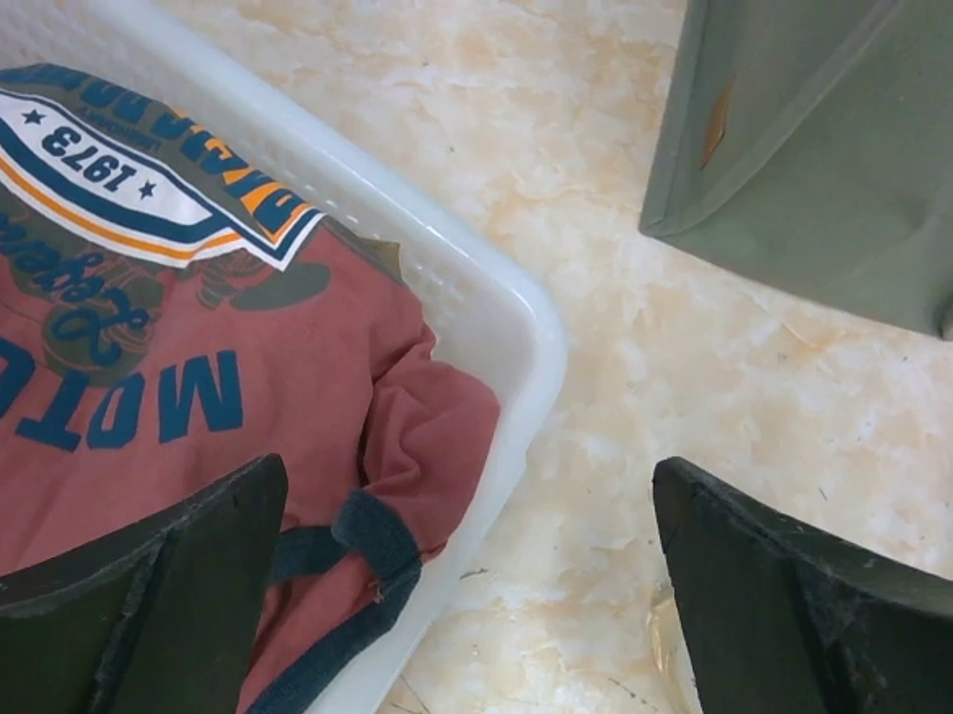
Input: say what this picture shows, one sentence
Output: A gripper's view looking down at a red printed garment in a white plastic basket, with a grey-green fabric-looking item nearby on a cream floor.
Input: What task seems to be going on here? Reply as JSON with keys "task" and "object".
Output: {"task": "probably handling laundry, either picking a garment from a basket or putting it in", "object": "dull red printed garment"}
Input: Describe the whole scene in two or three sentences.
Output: A white plastic basket with a dull red printed garment in it sits on a cream, marble-look floor at the left. A grey-green fabric-looking item is at the upper right, and part of a clear or pale object shows at the bottom right. Two dark gripper fingers reach in from the bottom edge.
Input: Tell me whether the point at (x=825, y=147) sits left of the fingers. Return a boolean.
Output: False
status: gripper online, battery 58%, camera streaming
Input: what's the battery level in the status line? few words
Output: 58%
